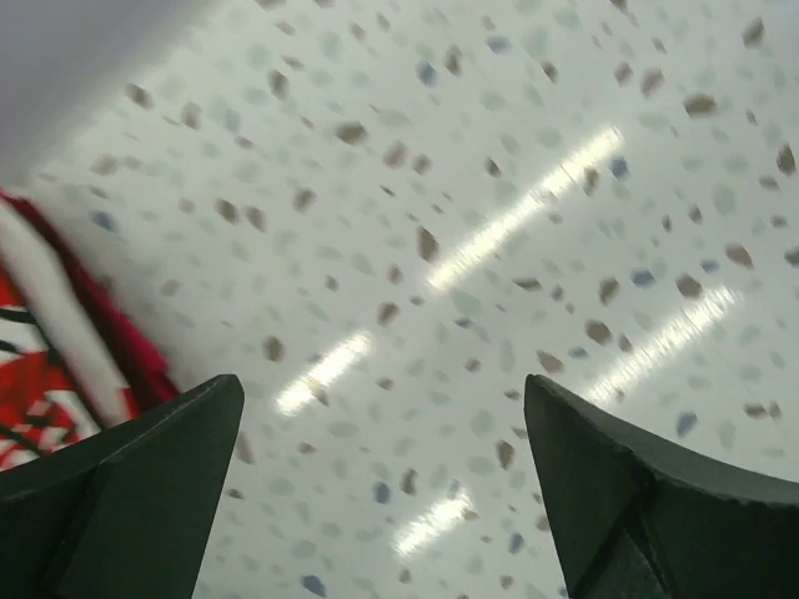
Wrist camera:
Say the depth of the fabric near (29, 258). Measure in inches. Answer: 11.9 in
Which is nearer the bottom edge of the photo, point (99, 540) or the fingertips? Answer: point (99, 540)
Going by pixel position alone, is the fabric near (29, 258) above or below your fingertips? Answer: above
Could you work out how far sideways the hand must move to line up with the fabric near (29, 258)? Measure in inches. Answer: 9.0 in left
